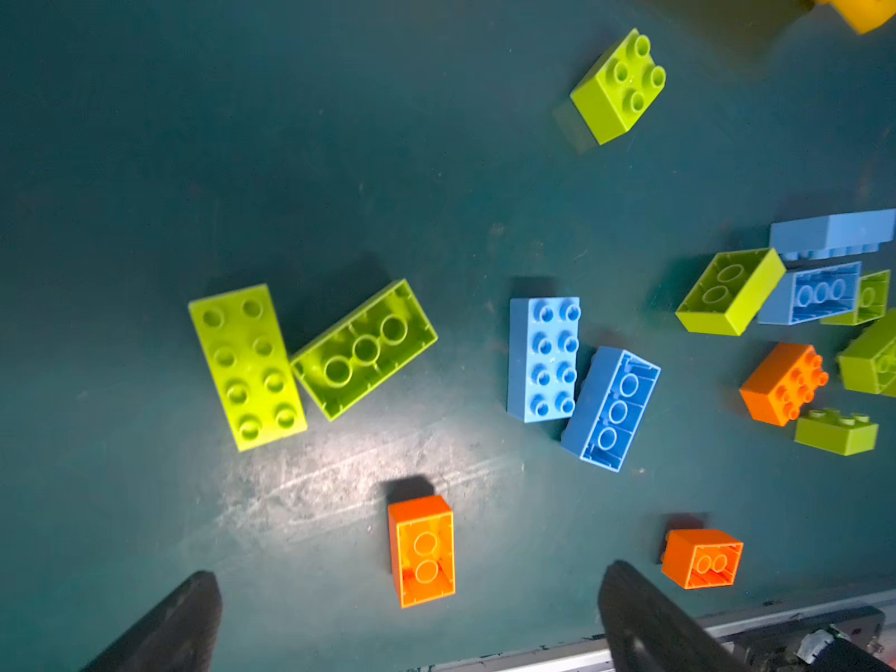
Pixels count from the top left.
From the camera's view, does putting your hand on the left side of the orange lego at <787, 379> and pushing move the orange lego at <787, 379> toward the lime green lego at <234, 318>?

No.

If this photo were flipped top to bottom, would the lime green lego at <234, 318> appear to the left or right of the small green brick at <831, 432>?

Left.

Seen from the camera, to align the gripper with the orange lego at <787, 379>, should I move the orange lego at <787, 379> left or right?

Left.

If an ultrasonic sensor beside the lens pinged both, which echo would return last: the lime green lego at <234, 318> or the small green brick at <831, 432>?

The small green brick.

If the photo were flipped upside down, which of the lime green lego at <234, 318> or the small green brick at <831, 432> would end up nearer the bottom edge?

The lime green lego.

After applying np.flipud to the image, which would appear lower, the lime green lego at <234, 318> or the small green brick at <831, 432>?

The lime green lego.

